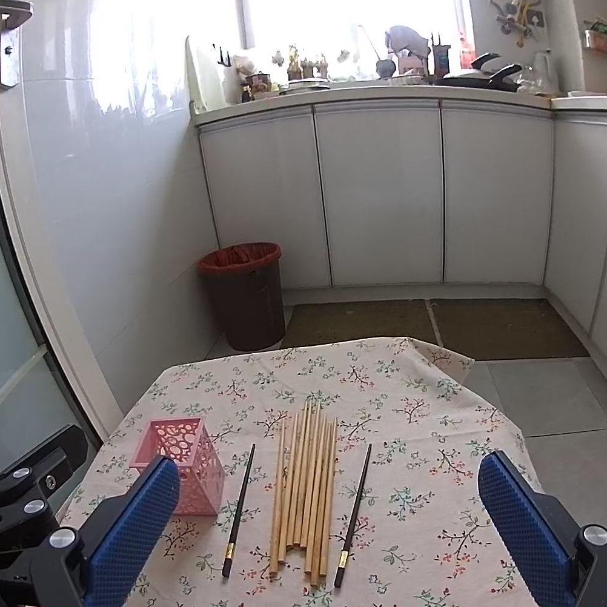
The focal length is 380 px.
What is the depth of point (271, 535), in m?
0.380
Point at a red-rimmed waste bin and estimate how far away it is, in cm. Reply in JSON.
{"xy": [240, 276], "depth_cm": 103.9}
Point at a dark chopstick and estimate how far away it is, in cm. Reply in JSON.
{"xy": [230, 549], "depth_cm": 36.2}
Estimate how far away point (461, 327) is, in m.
1.190
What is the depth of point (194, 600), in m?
0.311
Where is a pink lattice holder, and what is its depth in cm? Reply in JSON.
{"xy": [196, 470], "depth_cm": 36.6}
